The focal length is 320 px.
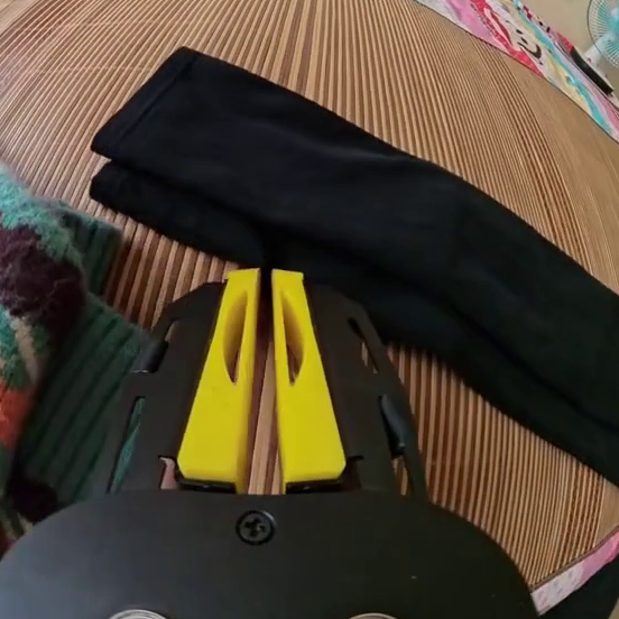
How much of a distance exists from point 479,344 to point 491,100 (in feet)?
1.194

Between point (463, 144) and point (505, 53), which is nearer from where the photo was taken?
point (463, 144)

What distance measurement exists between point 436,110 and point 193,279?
29.5cm

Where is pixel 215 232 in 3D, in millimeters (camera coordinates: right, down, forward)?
(-49, -41, 160)

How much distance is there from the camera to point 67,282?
0.093 m

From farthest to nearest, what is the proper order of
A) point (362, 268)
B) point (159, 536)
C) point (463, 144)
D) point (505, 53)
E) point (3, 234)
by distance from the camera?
point (505, 53) > point (463, 144) > point (362, 268) > point (3, 234) > point (159, 536)

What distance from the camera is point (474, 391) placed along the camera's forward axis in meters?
0.199

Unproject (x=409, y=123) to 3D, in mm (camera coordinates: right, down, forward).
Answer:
(96, -165, 251)

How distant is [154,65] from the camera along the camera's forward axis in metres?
0.190

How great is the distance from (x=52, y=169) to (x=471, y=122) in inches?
15.63

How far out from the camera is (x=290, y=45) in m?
0.237

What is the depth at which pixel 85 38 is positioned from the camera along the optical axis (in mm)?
184

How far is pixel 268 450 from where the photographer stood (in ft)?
0.487

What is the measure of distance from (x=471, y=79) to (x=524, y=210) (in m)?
0.219

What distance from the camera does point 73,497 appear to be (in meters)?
0.099

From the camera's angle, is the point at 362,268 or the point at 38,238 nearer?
the point at 38,238

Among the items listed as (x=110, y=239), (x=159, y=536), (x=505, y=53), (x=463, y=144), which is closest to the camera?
(x=159, y=536)

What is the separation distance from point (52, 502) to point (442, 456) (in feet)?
0.693

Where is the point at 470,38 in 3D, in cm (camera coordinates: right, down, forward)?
(31.5, -47.6, 40.4)

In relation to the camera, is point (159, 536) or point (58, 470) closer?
point (159, 536)

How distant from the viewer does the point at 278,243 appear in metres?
0.174

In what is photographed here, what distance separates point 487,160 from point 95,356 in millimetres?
366

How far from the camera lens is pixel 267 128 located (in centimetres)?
18.0
